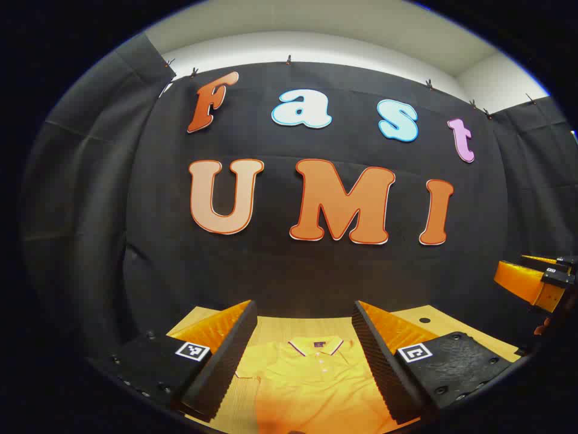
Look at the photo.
Q1. Is the wooden tabletop at (280, 328) less than 75 centimeters away from where the picture was taken?
[A] No [B] Yes
A1. B

Q2. I'd like the distance from the camera to the dark-trimmed collar at (316, 345).
[A] 44 centimeters [B] 65 centimeters
A2. A

Q3. What depth does the camera see the spot at (324, 175) at?
[A] 217 centimeters [B] 111 centimeters [C] 424 centimeters [D] 57 centimeters
A3. D

Q4. distance from the spot at (326, 110) to the spot at (381, 287)?
[A] 74 centimeters [B] 129 centimeters [C] 223 centimeters
A4. A

Q5. Would the spot at (314, 158) be more than 30 centimeters from the camera in this shot?
[A] No [B] Yes
A5. B

Q6. In the actual world, the dark-trimmed collar at (316, 345) is how far from the wooden tabletop at (280, 328)?
[A] 30 centimeters [B] 114 centimeters [C] 58 centimeters [D] 15 centimeters
A6. D

Q7. Any idea how far the spot at (419, 296) is from the spot at (304, 174)?
[A] 108 centimeters [B] 67 centimeters
A7. B

